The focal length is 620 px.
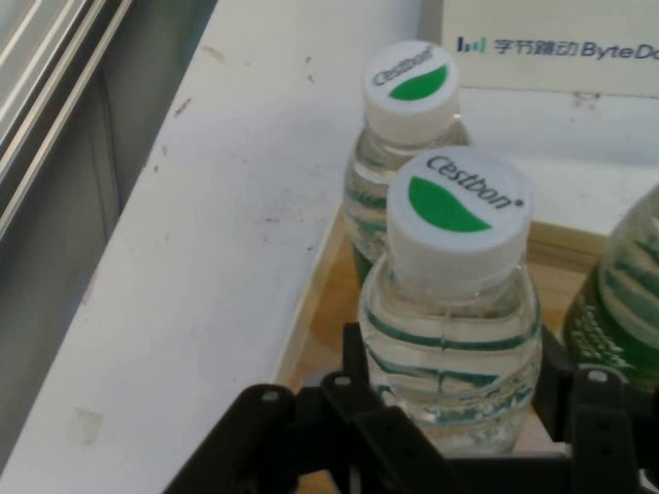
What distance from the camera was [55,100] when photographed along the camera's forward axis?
518 millimetres

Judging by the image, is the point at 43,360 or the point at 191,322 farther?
the point at 43,360

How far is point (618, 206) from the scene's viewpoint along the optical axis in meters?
0.381

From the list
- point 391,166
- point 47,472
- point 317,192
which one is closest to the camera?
point 391,166

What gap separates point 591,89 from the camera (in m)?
0.417

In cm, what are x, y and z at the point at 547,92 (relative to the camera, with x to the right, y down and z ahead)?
(14.8, -10.5, 42.7)

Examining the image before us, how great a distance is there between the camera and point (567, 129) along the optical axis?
411 millimetres

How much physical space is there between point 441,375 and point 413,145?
9.1 centimetres

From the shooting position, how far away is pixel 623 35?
0.375 metres

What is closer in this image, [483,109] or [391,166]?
[391,166]

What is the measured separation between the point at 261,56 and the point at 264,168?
10.5cm

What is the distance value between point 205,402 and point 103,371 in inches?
2.67

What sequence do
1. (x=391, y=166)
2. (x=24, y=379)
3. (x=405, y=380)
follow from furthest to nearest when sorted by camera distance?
(x=24, y=379), (x=391, y=166), (x=405, y=380)

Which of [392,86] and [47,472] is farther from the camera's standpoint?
[47,472]

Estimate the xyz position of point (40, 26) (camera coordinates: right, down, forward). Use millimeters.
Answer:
(-246, -188, 534)

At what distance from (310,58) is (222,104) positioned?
0.075 m

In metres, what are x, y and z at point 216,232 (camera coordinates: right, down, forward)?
(-0.074, -0.010, 0.410)

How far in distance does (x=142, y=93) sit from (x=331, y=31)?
42.0 centimetres

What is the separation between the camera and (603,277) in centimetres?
24.7

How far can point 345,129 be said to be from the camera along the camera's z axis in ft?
1.430

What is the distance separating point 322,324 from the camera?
36.7cm

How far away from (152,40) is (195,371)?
59.0 centimetres

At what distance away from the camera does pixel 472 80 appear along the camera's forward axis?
0.431 meters
